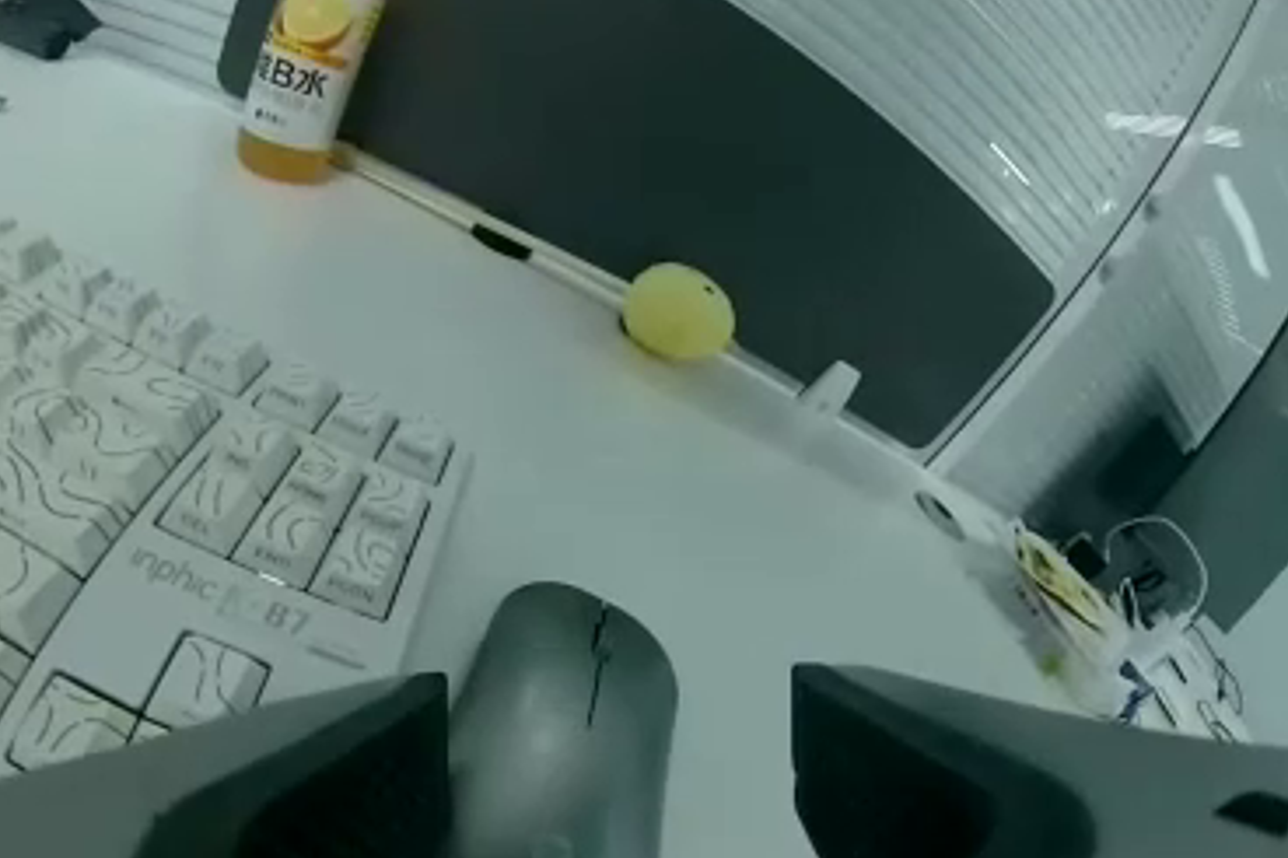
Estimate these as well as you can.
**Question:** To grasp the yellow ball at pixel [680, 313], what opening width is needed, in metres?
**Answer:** approx. 0.080 metres

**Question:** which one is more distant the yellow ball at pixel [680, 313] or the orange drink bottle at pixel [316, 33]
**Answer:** the yellow ball

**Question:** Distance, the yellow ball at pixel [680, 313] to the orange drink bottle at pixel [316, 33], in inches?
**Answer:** approx. 11.4 inches

